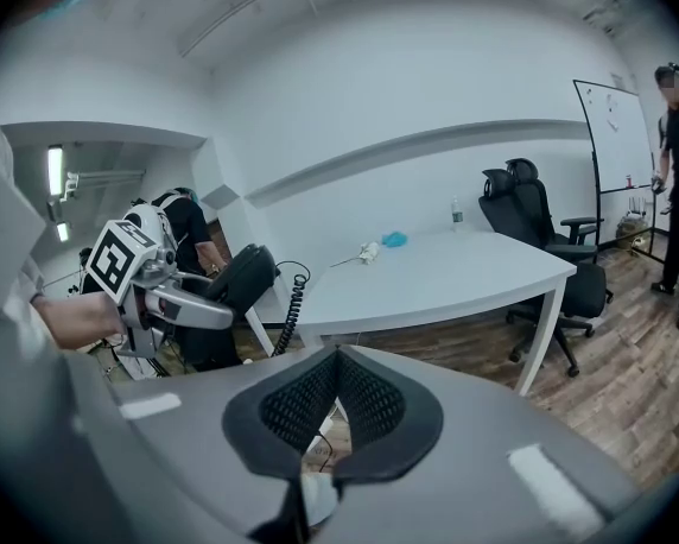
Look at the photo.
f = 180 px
**What margin of depth does pixel (230, 241) have over pixel (354, 208)?
A. 12 cm
B. 25 cm
C. 5 cm**
B.

**What distance is there between pixel (354, 208) and pixel (425, 219)?
A. 60 cm
B. 111 cm**
A.

**Find the distance between pixel (311, 278) and the camera.
A. 455 cm
B. 728 cm
C. 285 cm
D. 178 cm**
D.

**Which one is farther, camera-wise: pixel (214, 141) or pixel (188, 181)?
A. pixel (188, 181)
B. pixel (214, 141)**
A.

